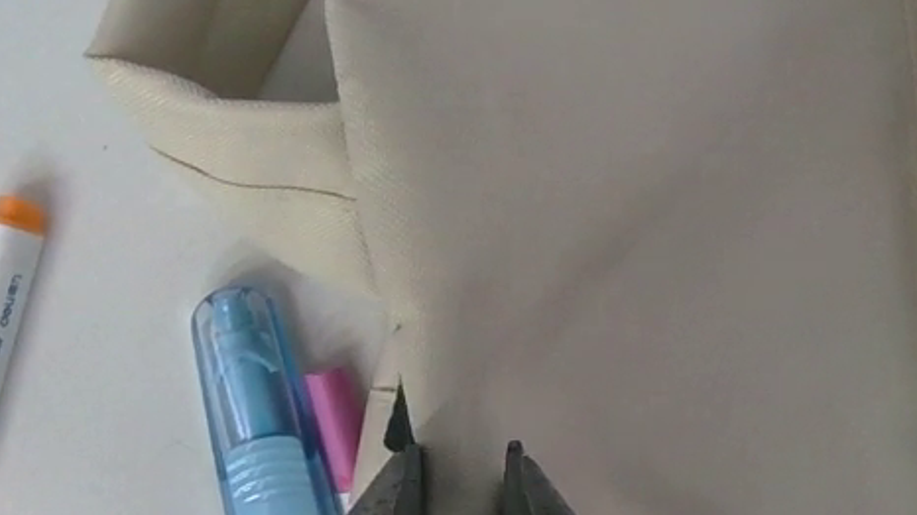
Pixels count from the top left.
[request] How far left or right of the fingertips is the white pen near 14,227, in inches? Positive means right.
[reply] -4.1
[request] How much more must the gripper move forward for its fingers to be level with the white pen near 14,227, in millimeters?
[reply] 68
